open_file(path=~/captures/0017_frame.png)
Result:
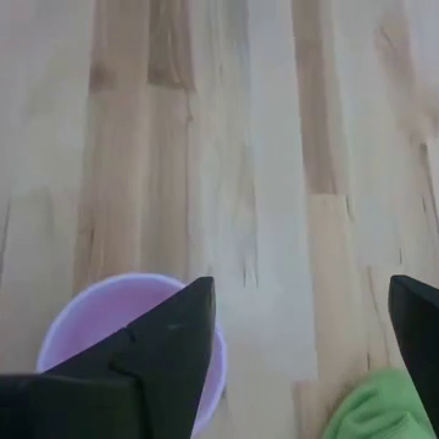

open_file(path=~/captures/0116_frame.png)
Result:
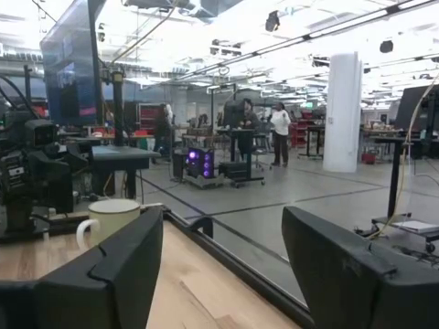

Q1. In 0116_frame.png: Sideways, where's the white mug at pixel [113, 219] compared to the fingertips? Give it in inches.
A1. left by 6.0

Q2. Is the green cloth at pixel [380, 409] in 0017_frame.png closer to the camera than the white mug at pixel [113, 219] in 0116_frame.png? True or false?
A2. True.

